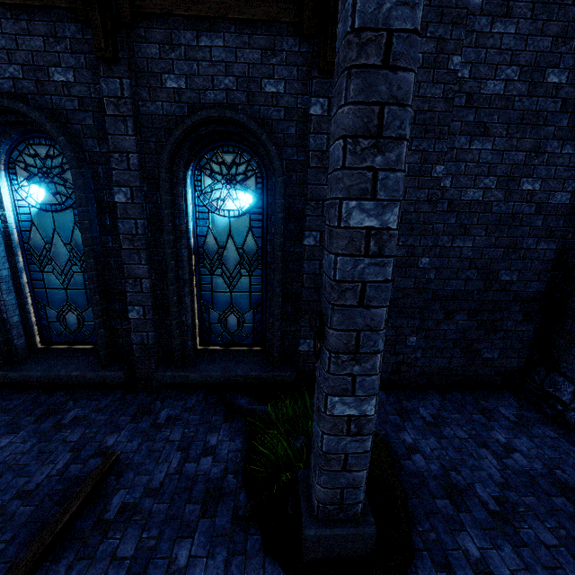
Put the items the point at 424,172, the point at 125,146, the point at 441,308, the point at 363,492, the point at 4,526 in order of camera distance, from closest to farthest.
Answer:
the point at 363,492 → the point at 4,526 → the point at 125,146 → the point at 424,172 → the point at 441,308

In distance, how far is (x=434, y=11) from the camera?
4.08m

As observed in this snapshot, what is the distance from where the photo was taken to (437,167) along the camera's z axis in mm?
4637

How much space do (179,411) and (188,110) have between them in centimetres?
480

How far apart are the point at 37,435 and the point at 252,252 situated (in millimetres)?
4349

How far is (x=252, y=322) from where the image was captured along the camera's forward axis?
18.4ft

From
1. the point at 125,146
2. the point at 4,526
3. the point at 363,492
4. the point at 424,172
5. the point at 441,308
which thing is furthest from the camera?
the point at 441,308

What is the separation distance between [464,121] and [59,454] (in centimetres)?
771

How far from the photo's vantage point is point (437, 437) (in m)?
4.54

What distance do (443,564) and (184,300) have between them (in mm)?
4699

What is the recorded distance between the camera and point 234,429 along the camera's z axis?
4.57m

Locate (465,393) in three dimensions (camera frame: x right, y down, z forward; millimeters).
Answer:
(3509, 2095, 5656)

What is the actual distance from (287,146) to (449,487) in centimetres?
526

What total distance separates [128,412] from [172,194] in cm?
369

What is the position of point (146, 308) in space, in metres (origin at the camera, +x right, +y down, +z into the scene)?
(-2.43, 0.37, 4.97)

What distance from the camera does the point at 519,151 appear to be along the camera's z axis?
463 centimetres

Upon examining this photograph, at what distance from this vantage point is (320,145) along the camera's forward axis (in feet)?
14.5

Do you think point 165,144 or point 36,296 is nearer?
point 165,144

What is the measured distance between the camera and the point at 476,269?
16.8ft

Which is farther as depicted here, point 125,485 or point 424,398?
point 424,398

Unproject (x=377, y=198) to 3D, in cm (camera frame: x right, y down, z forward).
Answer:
(63, -62, 201)

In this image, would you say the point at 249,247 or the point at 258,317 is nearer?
the point at 249,247

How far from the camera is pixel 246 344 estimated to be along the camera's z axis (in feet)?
18.8
